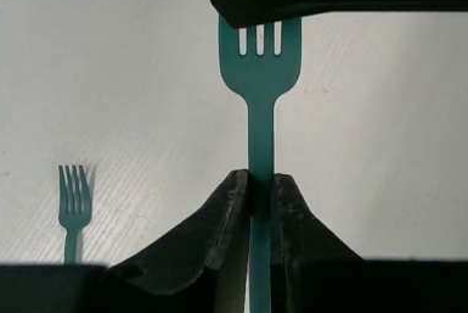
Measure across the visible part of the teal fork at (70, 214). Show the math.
True size ≈ 2.4 cm
Edge pixels: (58, 214), (91, 214)
Apparent size = 91 - 58 = 33 px
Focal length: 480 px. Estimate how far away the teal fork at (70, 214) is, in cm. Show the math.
Distance from the camera = focal length · true size / apparent size = 480 · 2.4 / 33 = 34.9 cm
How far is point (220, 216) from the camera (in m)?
0.106
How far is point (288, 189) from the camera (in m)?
0.127
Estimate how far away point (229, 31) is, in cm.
12.8
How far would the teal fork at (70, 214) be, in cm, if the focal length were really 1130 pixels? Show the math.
Distance from the camera = focal length · true size / apparent size = 1130 · 2.4 / 33 = 82.2 cm
